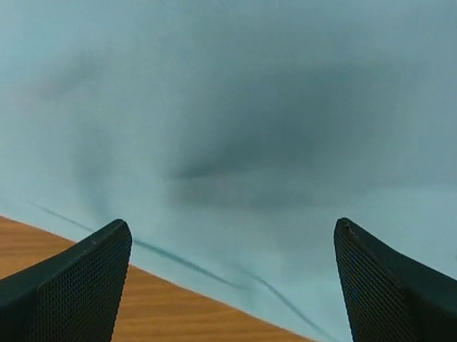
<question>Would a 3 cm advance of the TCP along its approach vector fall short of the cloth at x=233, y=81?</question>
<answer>yes</answer>
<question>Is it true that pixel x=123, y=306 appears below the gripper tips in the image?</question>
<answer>yes</answer>
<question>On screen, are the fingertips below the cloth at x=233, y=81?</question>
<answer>yes</answer>
